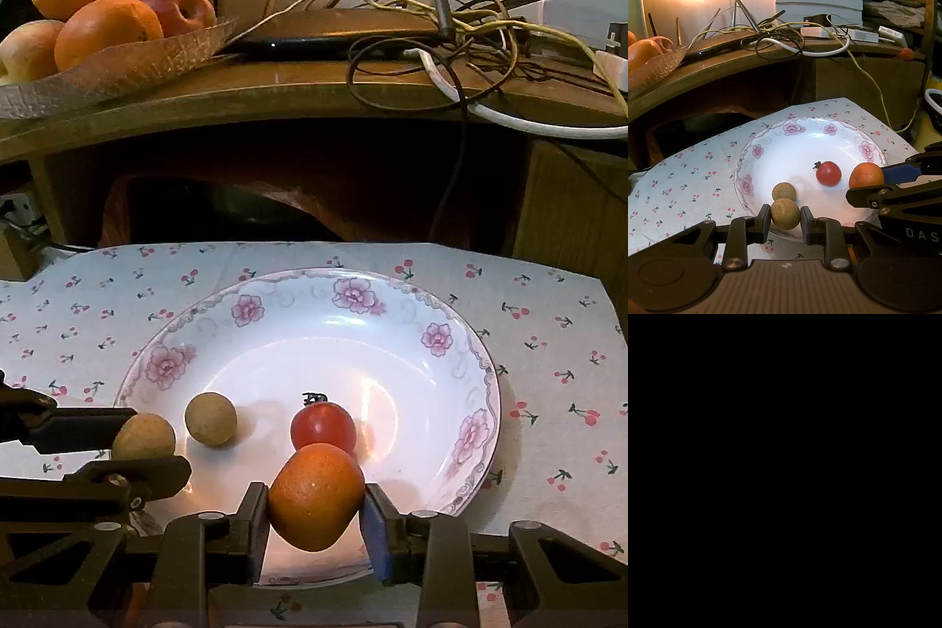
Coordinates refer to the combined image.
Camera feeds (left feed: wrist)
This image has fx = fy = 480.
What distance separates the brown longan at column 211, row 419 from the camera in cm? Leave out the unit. 21.8
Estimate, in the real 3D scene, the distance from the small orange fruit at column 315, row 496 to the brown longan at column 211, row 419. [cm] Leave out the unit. 10.4
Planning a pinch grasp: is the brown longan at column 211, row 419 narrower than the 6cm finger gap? Yes
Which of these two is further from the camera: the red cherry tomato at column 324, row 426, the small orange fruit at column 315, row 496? red cherry tomato
